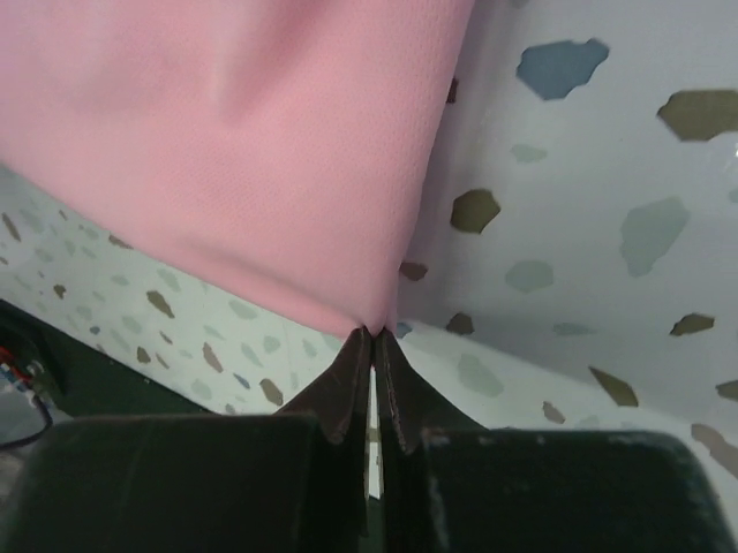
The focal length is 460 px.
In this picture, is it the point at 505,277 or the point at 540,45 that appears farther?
the point at 505,277

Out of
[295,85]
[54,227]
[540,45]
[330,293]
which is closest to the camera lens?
[540,45]

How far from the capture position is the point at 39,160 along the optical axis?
18.3 cm

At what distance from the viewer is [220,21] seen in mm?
122

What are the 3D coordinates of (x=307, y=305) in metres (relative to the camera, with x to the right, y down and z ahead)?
(-0.024, 0.008, 0.156)

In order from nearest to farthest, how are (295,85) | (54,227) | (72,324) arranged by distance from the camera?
(295,85), (54,227), (72,324)

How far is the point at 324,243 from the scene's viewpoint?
13.8 cm

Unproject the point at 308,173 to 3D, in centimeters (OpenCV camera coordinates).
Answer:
(-2.0, -3.2, 13.0)

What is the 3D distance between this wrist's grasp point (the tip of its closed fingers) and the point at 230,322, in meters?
0.100

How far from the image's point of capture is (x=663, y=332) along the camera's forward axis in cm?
12.1

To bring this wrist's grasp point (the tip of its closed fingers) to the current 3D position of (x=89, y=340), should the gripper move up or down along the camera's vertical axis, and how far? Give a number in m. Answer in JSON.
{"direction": "down", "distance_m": 0.023}

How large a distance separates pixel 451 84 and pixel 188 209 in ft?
0.313

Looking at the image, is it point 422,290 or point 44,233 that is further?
point 44,233

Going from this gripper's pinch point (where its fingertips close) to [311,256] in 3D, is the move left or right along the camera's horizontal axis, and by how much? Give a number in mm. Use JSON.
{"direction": "left", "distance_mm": 19}

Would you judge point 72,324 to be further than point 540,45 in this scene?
Yes

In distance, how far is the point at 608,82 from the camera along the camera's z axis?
97mm

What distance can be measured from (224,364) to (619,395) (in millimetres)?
191

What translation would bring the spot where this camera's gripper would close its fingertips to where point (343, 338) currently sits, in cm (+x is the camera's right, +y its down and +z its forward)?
(-1.1, 0.1, 0.8)

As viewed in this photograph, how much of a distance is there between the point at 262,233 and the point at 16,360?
0.389 m

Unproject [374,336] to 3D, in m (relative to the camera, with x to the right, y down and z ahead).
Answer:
(-0.001, 0.016, 0.136)

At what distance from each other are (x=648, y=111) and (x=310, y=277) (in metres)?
0.100

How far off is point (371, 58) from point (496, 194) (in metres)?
0.047

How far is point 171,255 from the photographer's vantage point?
0.172 metres

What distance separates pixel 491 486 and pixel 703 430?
5.33 inches

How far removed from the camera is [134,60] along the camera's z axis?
0.138m

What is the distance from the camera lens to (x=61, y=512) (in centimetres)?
3.0

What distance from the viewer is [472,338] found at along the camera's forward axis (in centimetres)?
15.3
